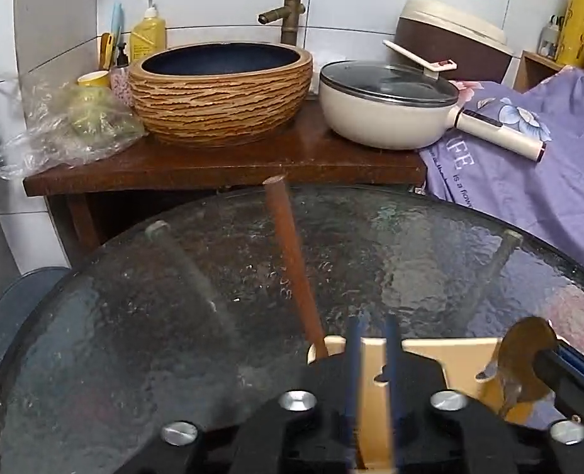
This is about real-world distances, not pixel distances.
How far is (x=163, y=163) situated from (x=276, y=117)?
0.733ft

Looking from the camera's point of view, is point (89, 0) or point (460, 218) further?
point (89, 0)

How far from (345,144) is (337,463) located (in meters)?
0.715

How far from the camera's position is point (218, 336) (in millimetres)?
375

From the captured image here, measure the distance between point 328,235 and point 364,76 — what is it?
1.189 feet

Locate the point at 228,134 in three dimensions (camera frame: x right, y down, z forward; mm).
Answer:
(-119, -180, 671)

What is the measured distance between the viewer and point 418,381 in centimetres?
8.2

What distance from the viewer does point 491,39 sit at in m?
0.764

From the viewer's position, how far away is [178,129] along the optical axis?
66.0 centimetres

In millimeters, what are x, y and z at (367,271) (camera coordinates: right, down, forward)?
(90, 41, 453)

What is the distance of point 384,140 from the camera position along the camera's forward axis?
2.218 ft

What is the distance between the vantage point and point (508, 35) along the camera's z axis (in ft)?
3.064

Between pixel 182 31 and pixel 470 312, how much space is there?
952 millimetres

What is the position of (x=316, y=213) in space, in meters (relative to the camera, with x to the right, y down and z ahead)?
(0.034, -0.034, 0.552)

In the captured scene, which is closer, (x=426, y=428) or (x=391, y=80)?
(x=426, y=428)

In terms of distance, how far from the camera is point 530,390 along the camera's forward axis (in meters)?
0.153

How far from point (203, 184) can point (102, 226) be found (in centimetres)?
27.2

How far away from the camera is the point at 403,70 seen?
732mm

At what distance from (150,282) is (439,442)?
420 mm

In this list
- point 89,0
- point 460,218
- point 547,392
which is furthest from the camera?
point 89,0

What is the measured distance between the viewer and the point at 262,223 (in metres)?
0.529

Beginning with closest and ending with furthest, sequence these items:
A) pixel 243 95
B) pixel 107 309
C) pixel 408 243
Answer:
pixel 107 309 → pixel 408 243 → pixel 243 95

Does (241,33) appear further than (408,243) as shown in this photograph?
Yes
